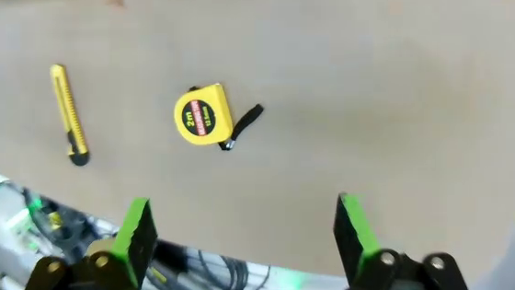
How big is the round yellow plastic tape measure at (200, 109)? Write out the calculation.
Real size ≈ 5.7 cm
Endpoints: (195, 90), (209, 143)
Size in pixels = sqrt((209 - 195)^2 + (143 - 90)^2) = 55 px
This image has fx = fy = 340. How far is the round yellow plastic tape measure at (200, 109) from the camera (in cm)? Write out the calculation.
Depth = focal length * real size / size in pixels = 340 * 5.7 / 55 = 35.2 cm
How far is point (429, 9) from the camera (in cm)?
27.0
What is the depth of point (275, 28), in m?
0.319
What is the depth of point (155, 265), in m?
0.578
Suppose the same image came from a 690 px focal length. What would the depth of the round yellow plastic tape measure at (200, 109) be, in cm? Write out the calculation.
Depth = focal length * real size / size in pixels = 690 * 5.7 / 55 = 71.5 cm
